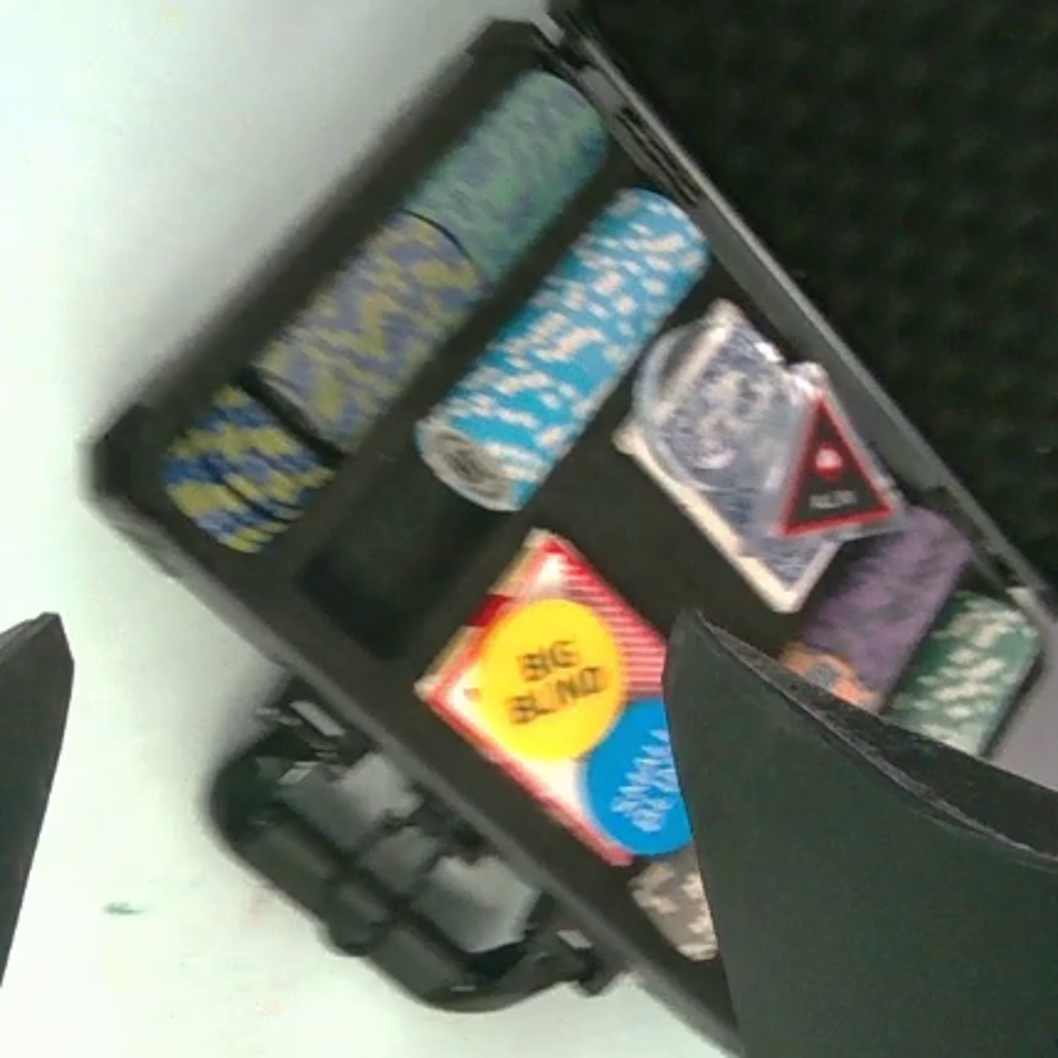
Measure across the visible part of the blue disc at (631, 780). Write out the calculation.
True span ~ 4.4 cm
Endpoints: (619, 721), (648, 854)
Span in pixels = sqrt((648 - 619)**2 + (854 - 721)**2) = 136 px
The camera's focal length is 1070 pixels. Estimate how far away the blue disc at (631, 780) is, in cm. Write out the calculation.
Distance = focal length * true span / span in pixels = 1070 * 4.4 / 136 = 34.6 cm
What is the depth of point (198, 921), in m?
0.355
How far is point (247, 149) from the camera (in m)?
0.364
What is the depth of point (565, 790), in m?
0.334
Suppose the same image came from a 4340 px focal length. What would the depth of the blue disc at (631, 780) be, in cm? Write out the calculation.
Distance = focal length * true span / span in pixels = 4340 * 4.4 / 136 = 140.4 cm
